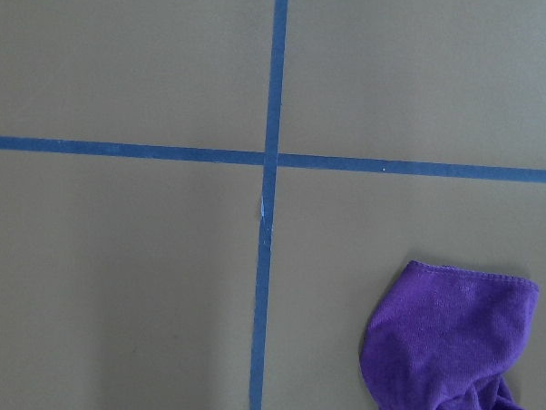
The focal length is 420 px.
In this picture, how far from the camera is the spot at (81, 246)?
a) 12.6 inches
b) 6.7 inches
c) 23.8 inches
a
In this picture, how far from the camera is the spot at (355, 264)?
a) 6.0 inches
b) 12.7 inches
b
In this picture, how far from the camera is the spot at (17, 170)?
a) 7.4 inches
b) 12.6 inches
b
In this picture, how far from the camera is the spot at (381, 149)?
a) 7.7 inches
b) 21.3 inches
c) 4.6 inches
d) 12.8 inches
d
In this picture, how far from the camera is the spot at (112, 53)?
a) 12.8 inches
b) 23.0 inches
a
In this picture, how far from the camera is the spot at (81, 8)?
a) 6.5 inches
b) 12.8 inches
b
